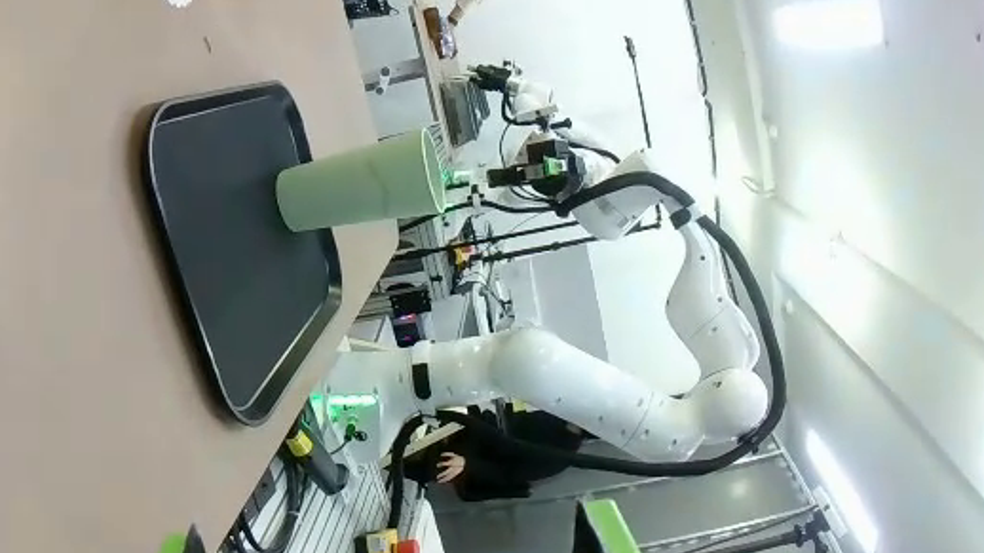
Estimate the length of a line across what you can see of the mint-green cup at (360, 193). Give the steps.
Physical span ≈ 6.9 cm
Opposite edges: (354, 151), (364, 221)
Span in pixels = √((364 − 354)² + (221 − 151)²) = 71 px
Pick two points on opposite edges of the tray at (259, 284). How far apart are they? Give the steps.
Physical span ≈ 26.2 cm
Opposite edges: (207, 94), (286, 384)
Span in pixels = √((286 − 207)² + (384 − 94)²) = 301 px
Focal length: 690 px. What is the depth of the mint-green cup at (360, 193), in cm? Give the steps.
Depth = focal length × physical span ÷ span in pixels = 690 × 6.9 ÷ 71 = 67.1 cm
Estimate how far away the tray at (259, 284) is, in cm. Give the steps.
Depth = focal length × physical span ÷ span in pixels = 690 × 26.2 ÷ 301 = 60.1 cm
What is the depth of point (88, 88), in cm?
40.1
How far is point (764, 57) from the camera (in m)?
3.433
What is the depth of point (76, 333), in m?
0.363
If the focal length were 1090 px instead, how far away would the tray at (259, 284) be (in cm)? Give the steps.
Depth = focal length × physical span ÷ span in pixels = 1090 × 26.2 ÷ 301 = 94.9 cm
